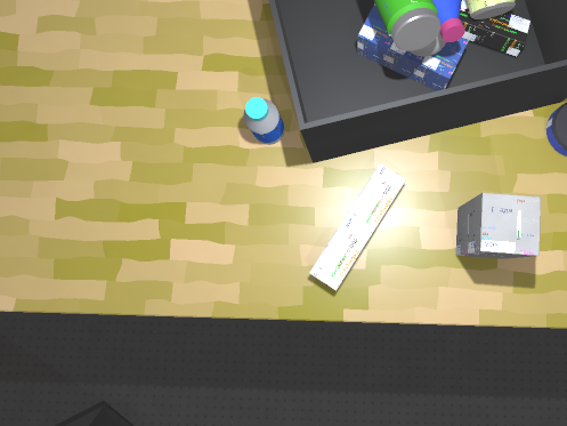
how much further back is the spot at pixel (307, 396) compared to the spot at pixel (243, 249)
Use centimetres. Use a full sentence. With the spot at pixel (243, 249) set to zero depth, the spot at pixel (307, 396) sits at 83.1cm.
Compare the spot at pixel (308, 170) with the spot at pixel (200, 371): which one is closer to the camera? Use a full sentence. Of the spot at pixel (308, 170) and the spot at pixel (200, 371), the lower depth value goes to the spot at pixel (308, 170).
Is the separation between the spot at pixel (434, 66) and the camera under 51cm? Nope.
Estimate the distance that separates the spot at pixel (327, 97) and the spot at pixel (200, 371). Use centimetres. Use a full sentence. The spot at pixel (327, 97) and the spot at pixel (200, 371) are 111.9cm apart.
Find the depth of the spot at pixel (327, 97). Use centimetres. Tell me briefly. The depth at the spot at pixel (327, 97) is 92.5cm.
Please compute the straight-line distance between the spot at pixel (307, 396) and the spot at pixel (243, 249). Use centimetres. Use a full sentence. A straight line from the spot at pixel (307, 396) to the spot at pixel (243, 249) would be 96.3cm long.
